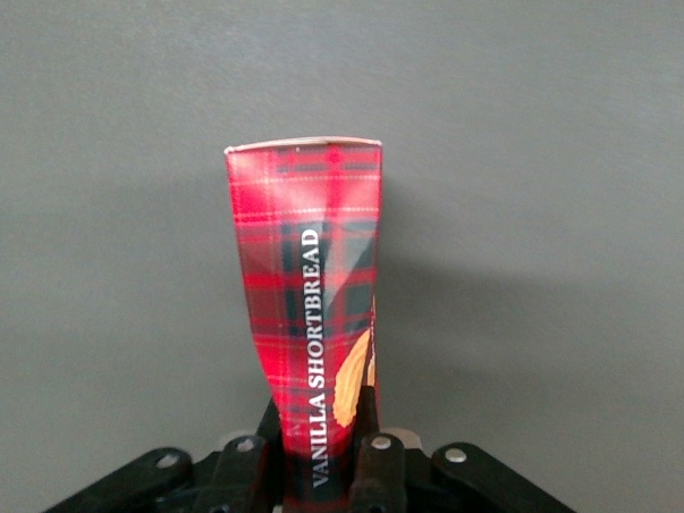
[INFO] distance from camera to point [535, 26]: 21 cm
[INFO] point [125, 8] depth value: 21 cm
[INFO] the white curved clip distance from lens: not in the image
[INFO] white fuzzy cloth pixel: not in frame
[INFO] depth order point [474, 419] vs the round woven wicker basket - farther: can't see any round woven wicker basket
